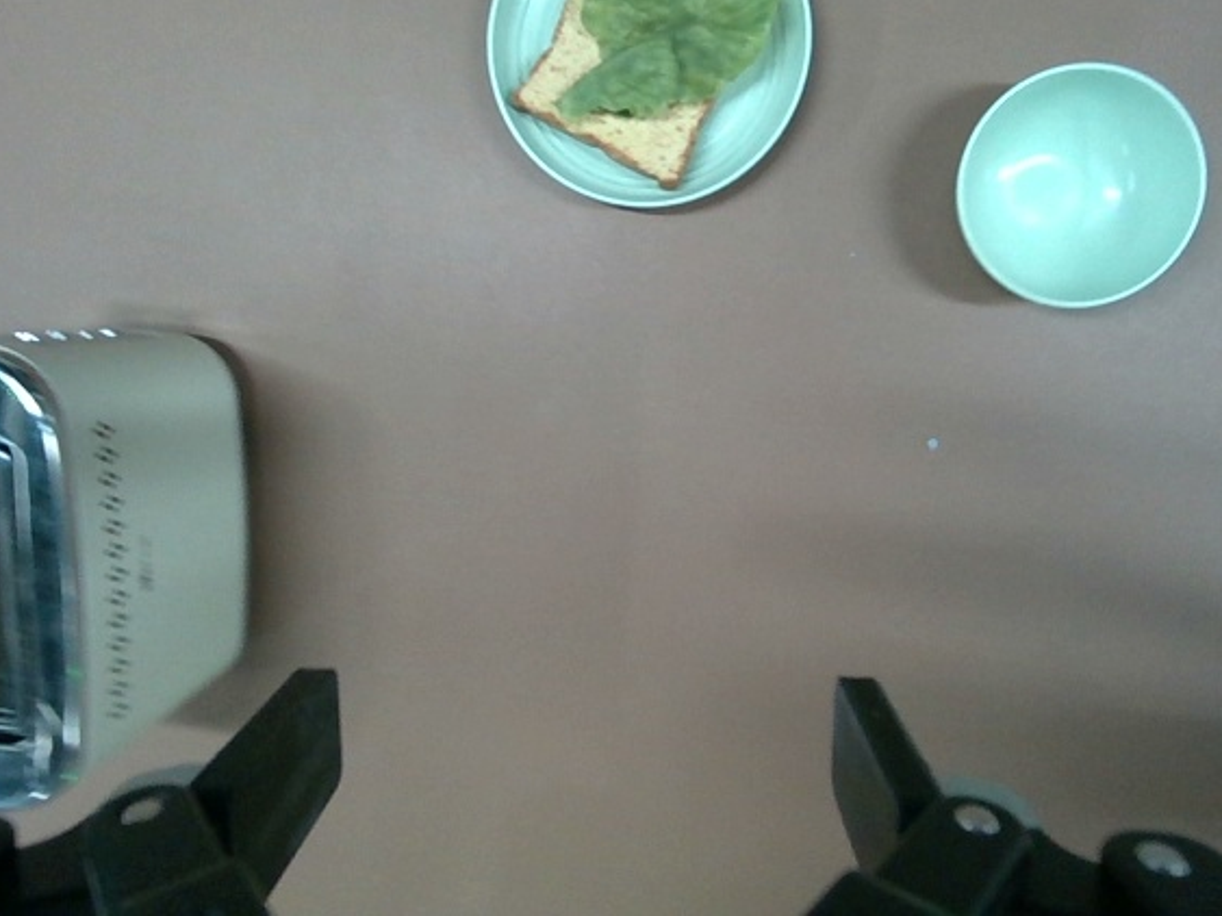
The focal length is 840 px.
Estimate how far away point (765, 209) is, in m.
0.535
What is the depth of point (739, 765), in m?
0.582
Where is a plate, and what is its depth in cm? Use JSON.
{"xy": [762, 87], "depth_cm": 52.0}
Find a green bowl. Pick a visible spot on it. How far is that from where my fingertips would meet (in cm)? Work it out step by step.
Where the fingertips would meet: pixel (587, 722), depth ≈ 16.4 cm
Green bowl: pixel (1082, 183), depth ≈ 50.5 cm
Ahead = object depth - fingertip depth = 50.5 - 16.4 = 34.1 cm
Right of the fingertips ≈ 27.7 cm
Down from the fingertips ≈ -19.6 cm
Total distance = √(ahead² + right² + down²) = √(34.1² + 27.7² + (-19.6)²) = 48.1 cm
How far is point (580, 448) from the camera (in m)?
0.566
